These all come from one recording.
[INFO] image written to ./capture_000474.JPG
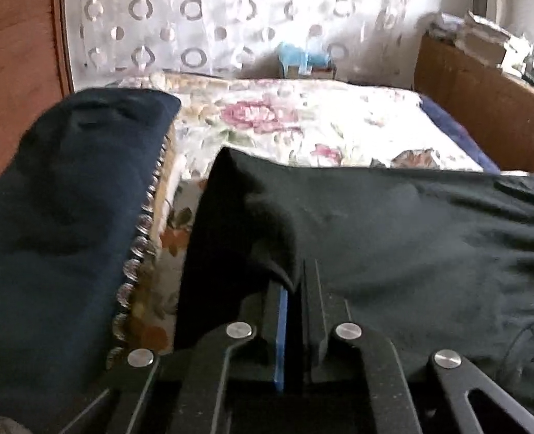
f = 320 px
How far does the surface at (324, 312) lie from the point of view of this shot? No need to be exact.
Roughly 9 cm.
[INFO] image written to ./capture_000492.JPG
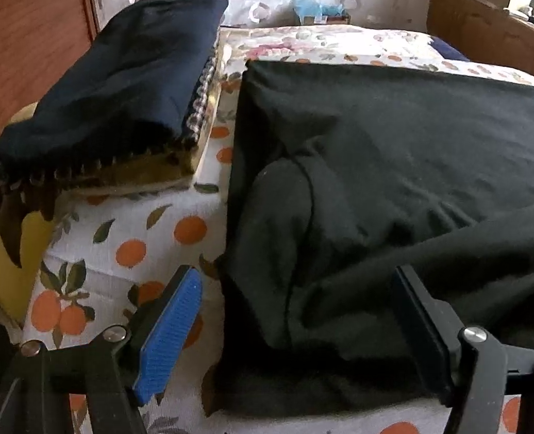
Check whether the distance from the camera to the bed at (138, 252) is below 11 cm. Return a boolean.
False
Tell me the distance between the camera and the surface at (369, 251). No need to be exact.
Roughly 16 cm.
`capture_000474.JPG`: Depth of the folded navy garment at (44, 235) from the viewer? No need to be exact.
Roughly 16 cm.
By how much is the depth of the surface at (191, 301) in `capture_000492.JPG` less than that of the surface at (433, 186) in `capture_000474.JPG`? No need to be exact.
12 cm.
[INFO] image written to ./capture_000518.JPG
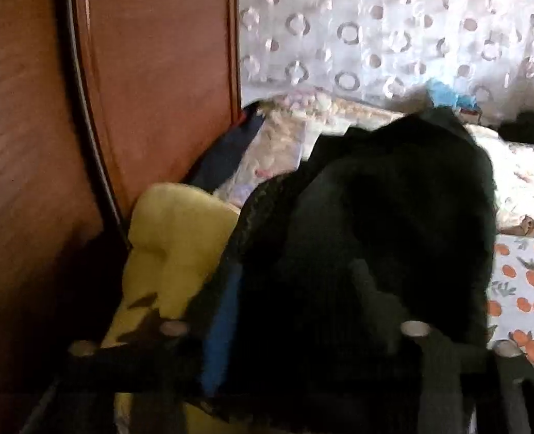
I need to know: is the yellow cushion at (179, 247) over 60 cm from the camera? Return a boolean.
False
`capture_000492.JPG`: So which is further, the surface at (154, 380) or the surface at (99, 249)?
The surface at (99, 249).
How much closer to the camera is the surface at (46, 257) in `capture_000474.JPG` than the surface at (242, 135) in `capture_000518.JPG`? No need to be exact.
81 cm.
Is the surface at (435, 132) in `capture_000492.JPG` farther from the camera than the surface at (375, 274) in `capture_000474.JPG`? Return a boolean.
True
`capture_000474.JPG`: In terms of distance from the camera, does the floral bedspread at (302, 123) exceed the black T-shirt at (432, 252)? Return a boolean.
True
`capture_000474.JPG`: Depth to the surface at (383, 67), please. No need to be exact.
Roughly 187 cm.
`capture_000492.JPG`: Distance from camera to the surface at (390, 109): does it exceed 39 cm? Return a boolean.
False
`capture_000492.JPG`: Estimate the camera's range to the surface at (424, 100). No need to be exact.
Roughly 28 cm.
